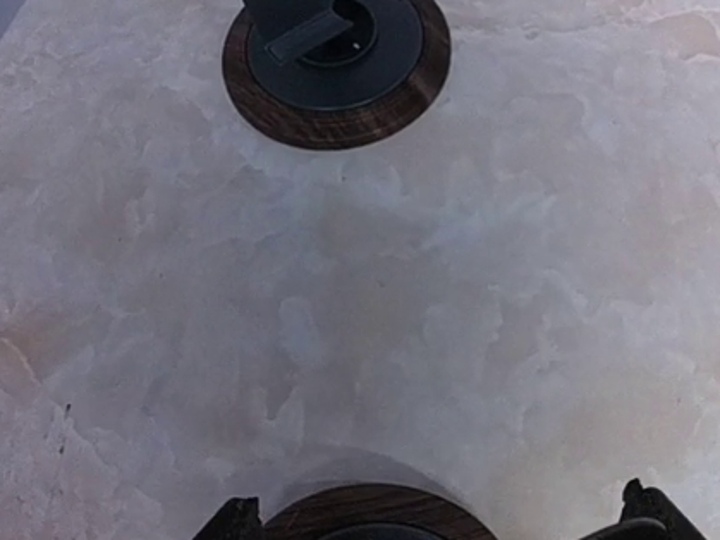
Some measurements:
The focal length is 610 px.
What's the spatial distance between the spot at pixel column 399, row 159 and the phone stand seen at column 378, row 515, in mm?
125
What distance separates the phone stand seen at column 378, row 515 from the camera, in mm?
170
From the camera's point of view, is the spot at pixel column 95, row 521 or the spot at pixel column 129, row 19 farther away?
spot at pixel column 129, row 19
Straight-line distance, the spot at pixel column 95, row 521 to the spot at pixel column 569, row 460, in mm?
165
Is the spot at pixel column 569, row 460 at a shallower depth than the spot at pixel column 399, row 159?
Yes.
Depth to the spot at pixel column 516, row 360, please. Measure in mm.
198
